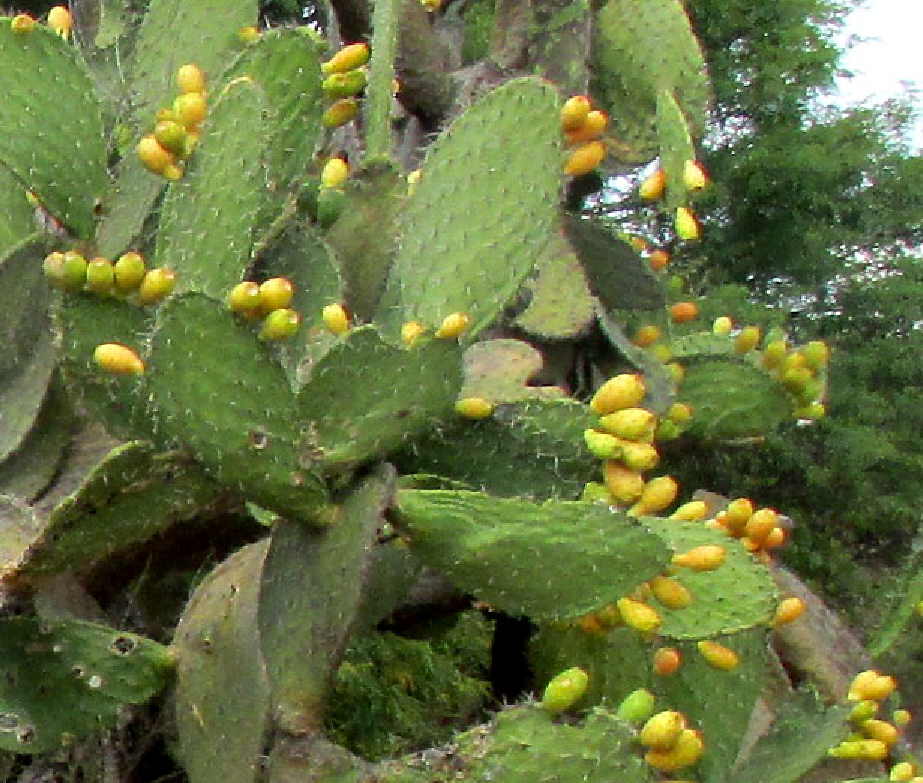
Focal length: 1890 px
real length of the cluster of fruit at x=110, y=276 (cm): 16
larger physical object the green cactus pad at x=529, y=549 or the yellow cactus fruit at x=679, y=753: green cactus pad
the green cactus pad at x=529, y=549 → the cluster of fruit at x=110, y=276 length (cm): 59
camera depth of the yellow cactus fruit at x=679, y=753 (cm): 229
